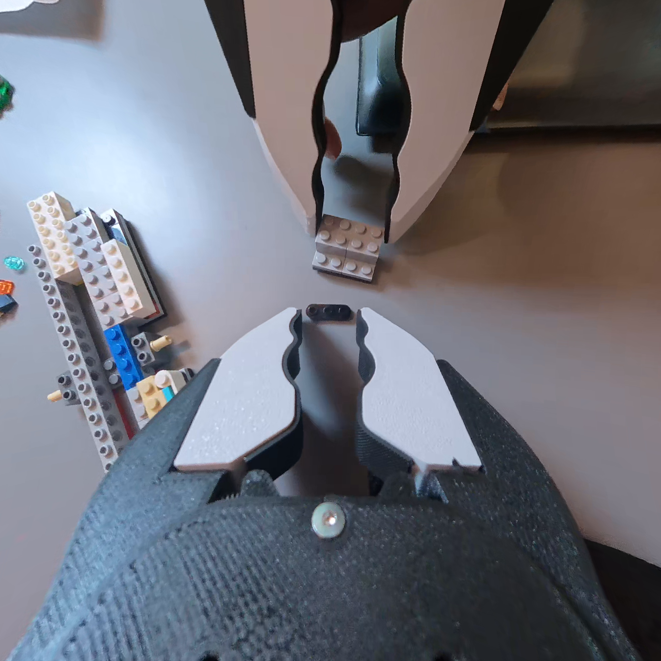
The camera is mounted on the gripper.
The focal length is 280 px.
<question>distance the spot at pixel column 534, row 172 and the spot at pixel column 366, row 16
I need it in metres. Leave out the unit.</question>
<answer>0.115</answer>
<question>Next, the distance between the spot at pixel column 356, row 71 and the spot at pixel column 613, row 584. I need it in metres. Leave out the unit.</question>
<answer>0.284</answer>
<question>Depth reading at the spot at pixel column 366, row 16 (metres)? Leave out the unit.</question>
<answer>0.112</answer>
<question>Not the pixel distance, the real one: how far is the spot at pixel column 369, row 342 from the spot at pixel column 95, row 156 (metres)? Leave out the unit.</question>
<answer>0.204</answer>
